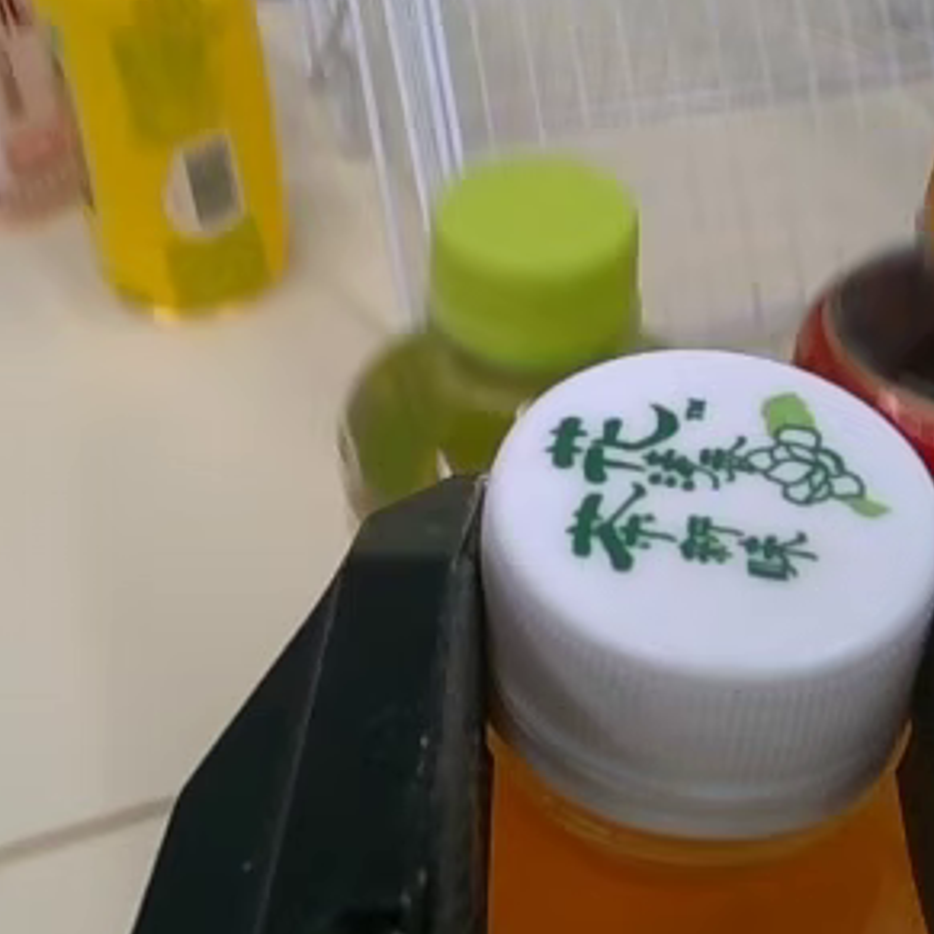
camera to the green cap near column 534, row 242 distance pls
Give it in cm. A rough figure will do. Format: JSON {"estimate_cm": 17}
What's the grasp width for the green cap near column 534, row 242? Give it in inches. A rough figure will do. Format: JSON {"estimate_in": 1}
